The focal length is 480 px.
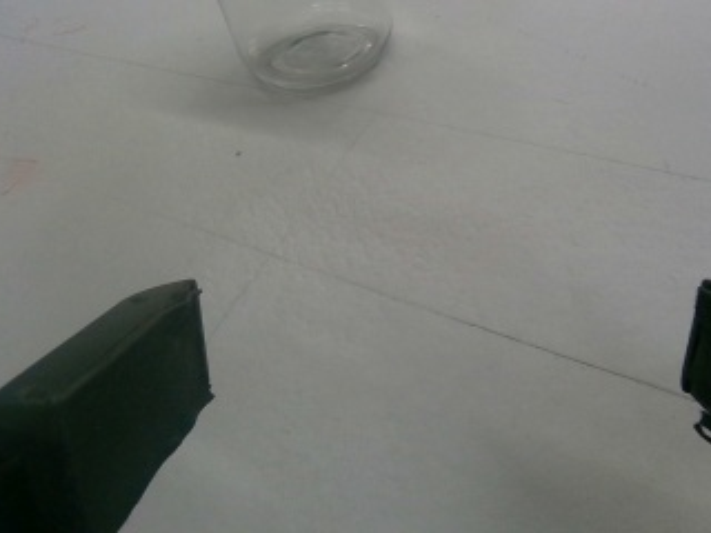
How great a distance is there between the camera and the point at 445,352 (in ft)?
0.52

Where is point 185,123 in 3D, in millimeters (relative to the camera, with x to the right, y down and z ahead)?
(-87, -74, 257)

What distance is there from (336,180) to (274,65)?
103 mm

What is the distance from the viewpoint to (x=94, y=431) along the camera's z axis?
0.210 ft

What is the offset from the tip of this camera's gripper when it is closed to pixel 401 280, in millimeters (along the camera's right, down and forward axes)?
(-2, -1, 65)

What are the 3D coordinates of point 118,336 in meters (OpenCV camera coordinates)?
(-0.033, 0.010, 0.071)

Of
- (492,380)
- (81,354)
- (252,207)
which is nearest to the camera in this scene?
(81,354)

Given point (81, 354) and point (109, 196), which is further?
point (109, 196)

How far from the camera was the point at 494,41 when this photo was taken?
0.25 meters

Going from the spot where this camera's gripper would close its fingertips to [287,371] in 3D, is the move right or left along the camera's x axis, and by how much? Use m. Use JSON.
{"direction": "left", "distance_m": 0.041}

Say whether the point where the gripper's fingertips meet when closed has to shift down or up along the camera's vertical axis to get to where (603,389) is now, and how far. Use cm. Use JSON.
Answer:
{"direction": "down", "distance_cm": 3.1}

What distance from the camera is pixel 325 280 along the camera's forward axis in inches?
7.18

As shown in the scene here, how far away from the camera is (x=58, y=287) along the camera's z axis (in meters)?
0.21

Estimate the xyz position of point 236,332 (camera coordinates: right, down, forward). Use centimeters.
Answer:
(-4.2, 2.3, 17.7)

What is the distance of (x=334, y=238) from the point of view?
19.3 cm

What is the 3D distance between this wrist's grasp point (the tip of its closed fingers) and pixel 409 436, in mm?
56

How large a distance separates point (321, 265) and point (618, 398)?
11.1 centimetres

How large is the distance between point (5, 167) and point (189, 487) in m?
0.21

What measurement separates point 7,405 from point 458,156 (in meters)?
0.18

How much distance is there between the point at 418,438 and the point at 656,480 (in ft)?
0.22

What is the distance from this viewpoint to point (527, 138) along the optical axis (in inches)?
8.11

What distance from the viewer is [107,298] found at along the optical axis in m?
0.20

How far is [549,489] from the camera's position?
0.13m

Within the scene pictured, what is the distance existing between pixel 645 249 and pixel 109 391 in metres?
0.17

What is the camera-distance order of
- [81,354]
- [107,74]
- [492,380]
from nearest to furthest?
[81,354], [492,380], [107,74]

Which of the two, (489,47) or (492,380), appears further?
(489,47)

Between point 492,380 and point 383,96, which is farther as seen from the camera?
point 383,96
